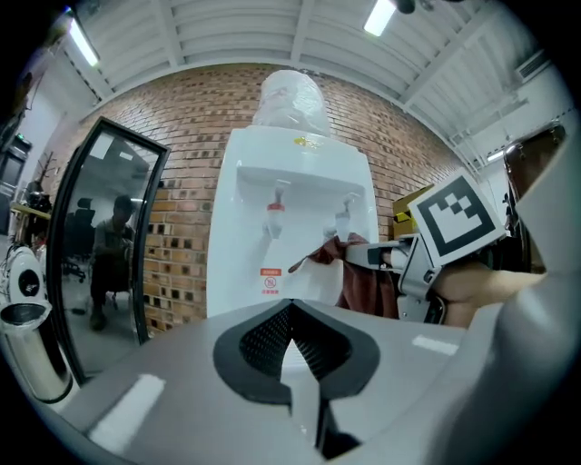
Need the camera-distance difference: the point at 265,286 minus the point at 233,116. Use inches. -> around -18.3 in
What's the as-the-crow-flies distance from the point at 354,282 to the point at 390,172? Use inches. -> around 41.1 in
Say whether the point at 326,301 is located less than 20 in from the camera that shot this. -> yes
